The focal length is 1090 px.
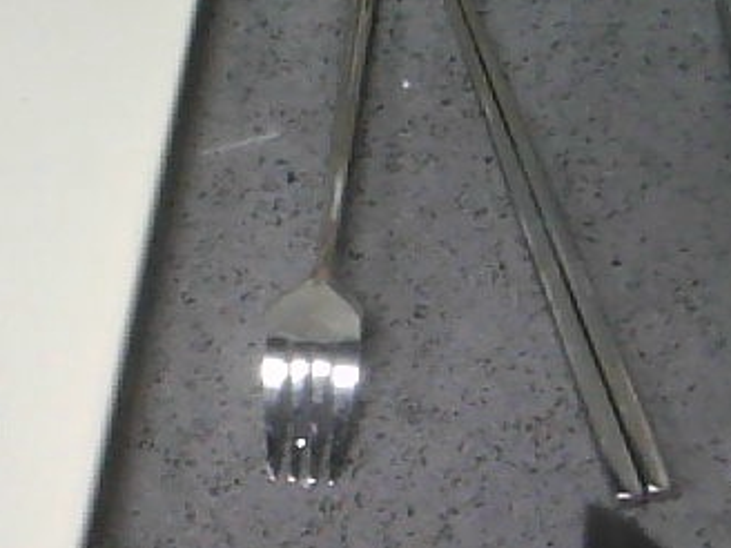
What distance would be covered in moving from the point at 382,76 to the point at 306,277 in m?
0.07

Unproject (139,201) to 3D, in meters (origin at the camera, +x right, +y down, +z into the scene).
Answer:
(-0.061, -0.019, 0.296)

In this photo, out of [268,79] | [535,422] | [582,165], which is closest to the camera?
[535,422]

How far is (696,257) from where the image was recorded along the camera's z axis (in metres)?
0.29

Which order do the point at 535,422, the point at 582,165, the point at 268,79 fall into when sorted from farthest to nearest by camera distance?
the point at 268,79
the point at 582,165
the point at 535,422

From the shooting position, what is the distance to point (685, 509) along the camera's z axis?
10.12 inches

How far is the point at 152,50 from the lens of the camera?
34.0 centimetres

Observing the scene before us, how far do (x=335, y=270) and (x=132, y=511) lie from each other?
0.08 meters

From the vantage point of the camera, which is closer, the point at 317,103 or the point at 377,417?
the point at 377,417

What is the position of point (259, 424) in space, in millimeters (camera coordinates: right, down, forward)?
(-26, 38, 272)

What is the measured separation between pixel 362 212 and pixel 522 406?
2.86 inches

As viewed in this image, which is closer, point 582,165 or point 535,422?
point 535,422

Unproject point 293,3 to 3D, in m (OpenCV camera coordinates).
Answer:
(-0.023, -0.085, 0.351)

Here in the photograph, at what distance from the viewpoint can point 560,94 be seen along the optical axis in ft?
1.07

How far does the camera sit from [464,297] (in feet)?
0.95

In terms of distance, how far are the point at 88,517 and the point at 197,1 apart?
164mm

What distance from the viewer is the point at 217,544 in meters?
0.26

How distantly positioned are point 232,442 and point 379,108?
0.11 meters

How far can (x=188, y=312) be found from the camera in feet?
0.95

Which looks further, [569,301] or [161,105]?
[161,105]

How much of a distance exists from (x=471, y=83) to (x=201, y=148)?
0.270ft

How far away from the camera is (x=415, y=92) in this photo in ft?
1.08

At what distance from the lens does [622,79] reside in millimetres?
329
